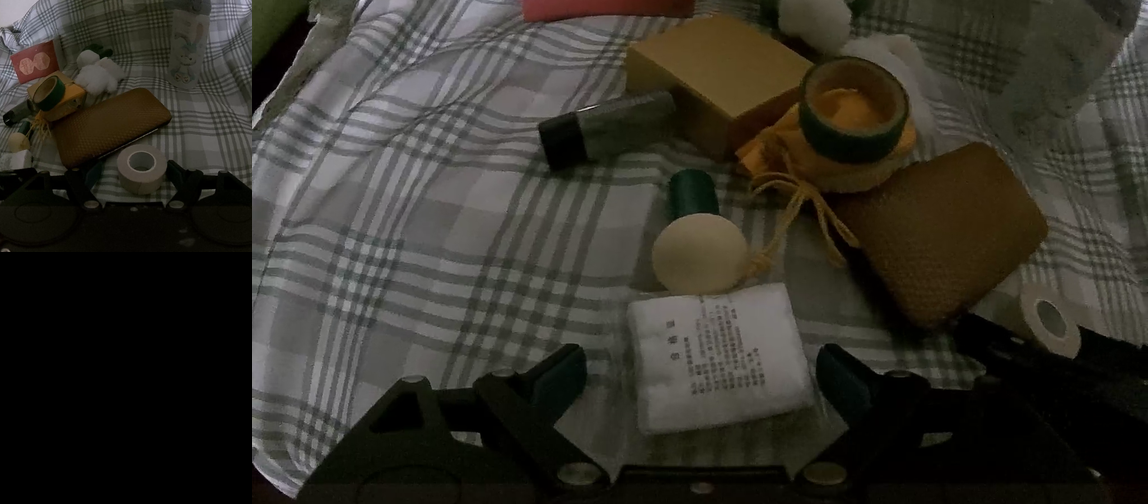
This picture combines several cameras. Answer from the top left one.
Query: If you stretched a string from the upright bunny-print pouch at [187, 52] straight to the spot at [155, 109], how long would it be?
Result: 113 millimeters.
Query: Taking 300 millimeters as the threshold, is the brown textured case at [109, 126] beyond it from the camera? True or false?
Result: False.
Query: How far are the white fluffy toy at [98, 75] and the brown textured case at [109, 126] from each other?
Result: 94 millimeters.
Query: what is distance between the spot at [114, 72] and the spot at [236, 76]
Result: 229 millimeters.
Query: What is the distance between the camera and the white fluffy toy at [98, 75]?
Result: 221 millimeters.
